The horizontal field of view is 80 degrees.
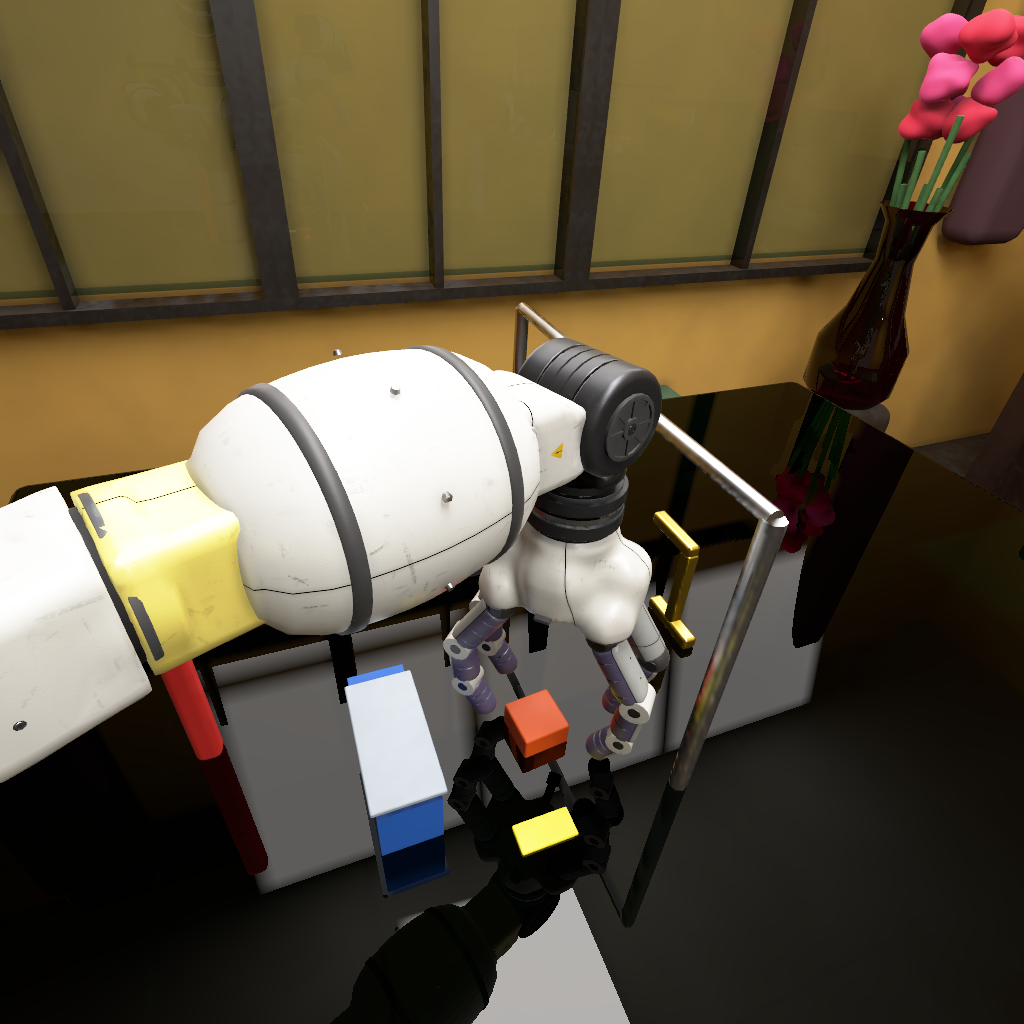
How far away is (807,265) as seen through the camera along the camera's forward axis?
6.659 feet

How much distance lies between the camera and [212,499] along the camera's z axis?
11.00 inches

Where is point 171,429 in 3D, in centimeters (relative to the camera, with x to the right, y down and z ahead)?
(-91.5, -22.2, 165.0)

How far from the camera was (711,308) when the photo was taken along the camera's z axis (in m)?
2.06

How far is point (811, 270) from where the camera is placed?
203.8cm

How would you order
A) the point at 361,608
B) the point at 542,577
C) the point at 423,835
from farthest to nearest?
the point at 423,835 → the point at 542,577 → the point at 361,608

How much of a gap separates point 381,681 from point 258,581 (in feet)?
1.28

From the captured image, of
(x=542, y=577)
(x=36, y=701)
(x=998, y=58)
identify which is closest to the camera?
(x=36, y=701)

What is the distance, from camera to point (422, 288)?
63.82 inches

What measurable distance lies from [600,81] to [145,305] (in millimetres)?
1202

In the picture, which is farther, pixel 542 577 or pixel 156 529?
pixel 542 577

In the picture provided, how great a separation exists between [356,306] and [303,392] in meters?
1.47

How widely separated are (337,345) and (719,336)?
1298 millimetres

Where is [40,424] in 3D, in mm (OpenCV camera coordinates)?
(-1174, -218, 1528)

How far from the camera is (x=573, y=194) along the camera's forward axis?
5.294ft

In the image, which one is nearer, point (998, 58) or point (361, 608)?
point (361, 608)

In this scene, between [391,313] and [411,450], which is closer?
[411,450]

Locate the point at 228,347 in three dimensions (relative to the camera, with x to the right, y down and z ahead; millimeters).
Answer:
(-732, -425, 1585)

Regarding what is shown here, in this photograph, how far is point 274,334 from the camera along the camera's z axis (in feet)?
5.28

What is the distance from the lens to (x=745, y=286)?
2.06 metres

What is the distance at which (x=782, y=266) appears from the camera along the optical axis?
2003 millimetres

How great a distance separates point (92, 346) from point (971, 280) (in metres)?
3.04

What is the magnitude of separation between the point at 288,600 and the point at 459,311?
5.217ft
